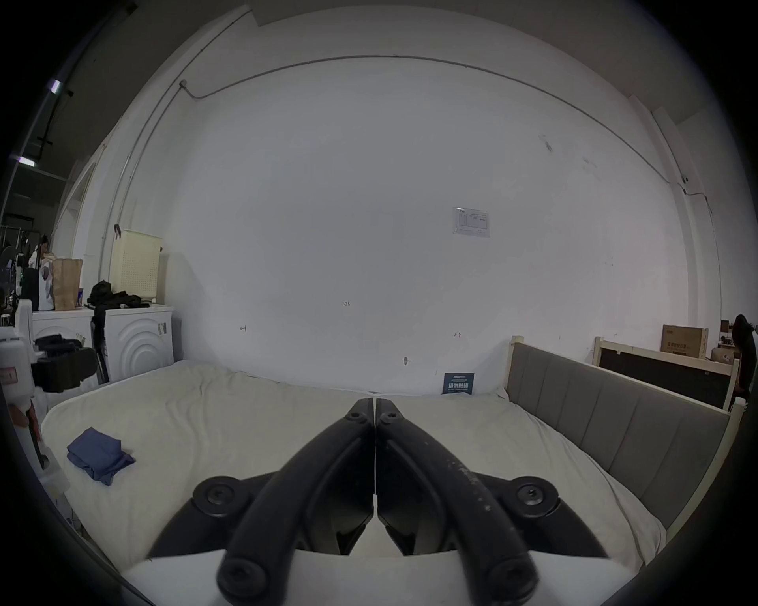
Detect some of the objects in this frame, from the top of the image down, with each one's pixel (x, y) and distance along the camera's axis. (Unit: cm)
- white paper notice: [467, 221]; 114.7 cm
- dark blue sign: [458, 382]; 114.6 cm

